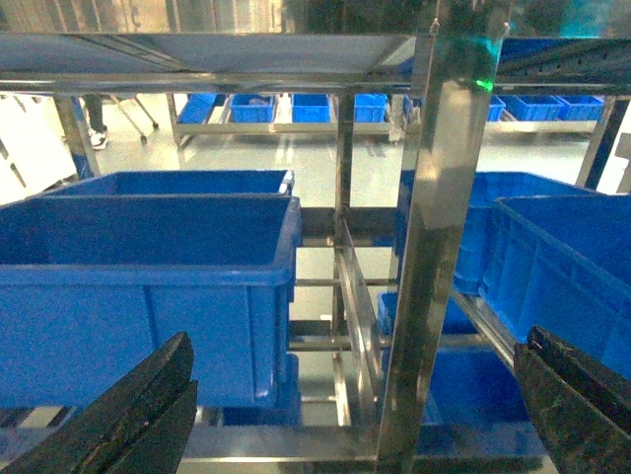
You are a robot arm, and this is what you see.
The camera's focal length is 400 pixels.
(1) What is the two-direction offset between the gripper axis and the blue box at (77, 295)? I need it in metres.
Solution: Left: 0.248 metres and down: 0.167 metres.
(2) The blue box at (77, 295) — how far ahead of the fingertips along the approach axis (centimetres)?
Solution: ~23.5 centimetres.
